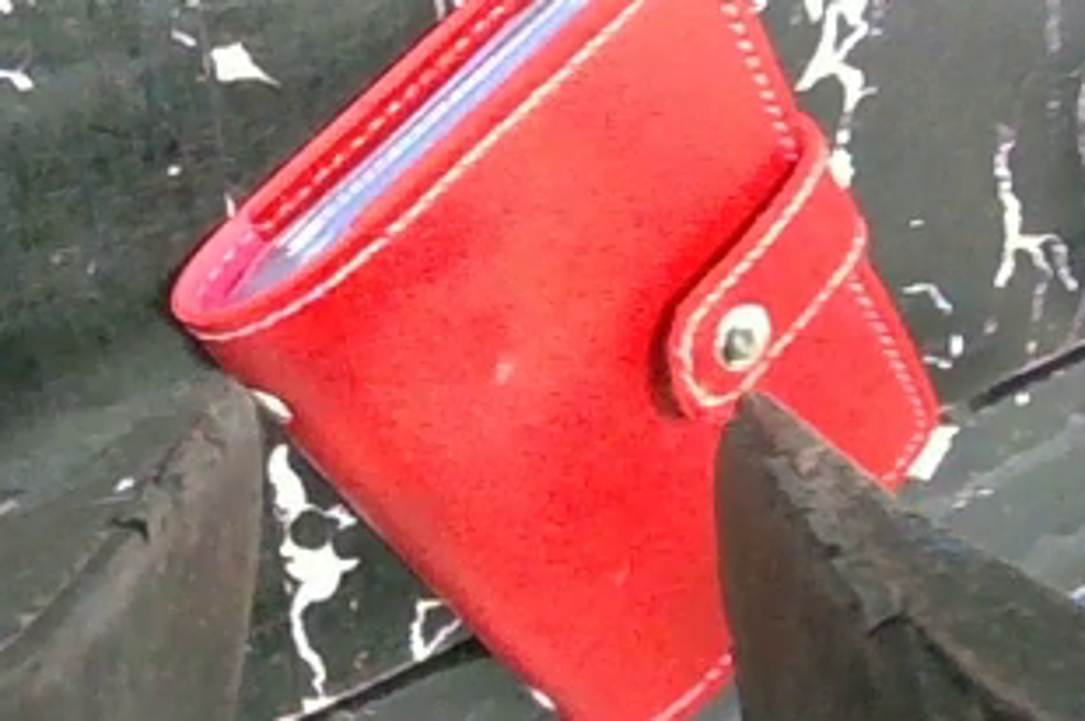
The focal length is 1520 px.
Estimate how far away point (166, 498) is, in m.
0.113
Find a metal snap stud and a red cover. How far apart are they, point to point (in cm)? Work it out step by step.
Metal snap stud: at (743, 330), depth ≈ 20.5 cm
Red cover: at (600, 274), depth ≈ 19.0 cm
Offset in the image plane ≈ 2.2 cm
Depth offset = 20.5 − 19.0 = 1.5 cm
Straight-line distance = √(offset in the image plane² + depth offset²) = √(2.2² + 1.5²) = 2.7 cm
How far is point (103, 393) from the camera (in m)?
0.182
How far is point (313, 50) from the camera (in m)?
0.182
